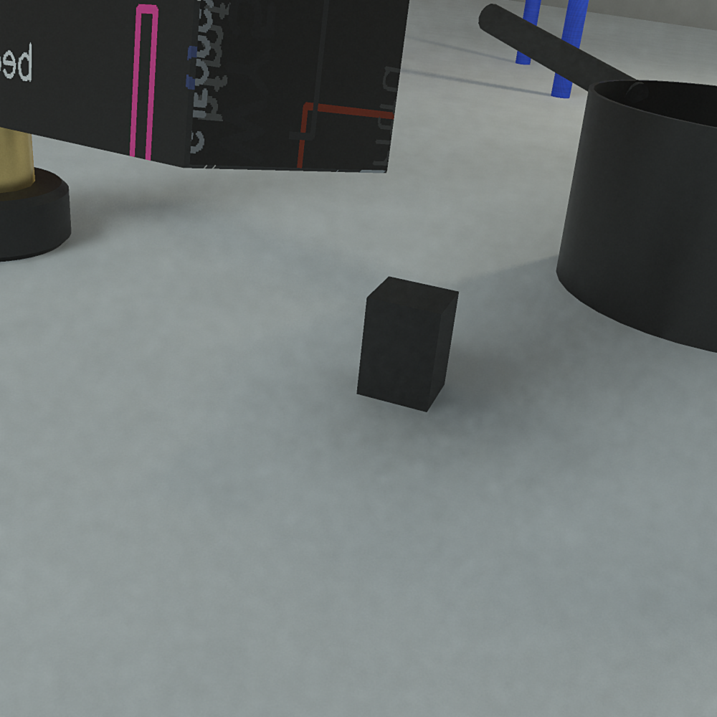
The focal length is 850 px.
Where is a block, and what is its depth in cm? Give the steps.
Location: (406, 343)
Edges: (395, 404), (414, 281)
Size in the image = sqrt((414 - 395)^2 + (404 - 281)^2) = 124 px
Real size: about 5.5 cm
Depth = focal length * real size / size in the image = 850 * 5.5 / 124 = 37.7 cm
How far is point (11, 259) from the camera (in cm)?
48.3
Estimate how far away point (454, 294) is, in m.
0.373
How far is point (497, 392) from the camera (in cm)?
39.5
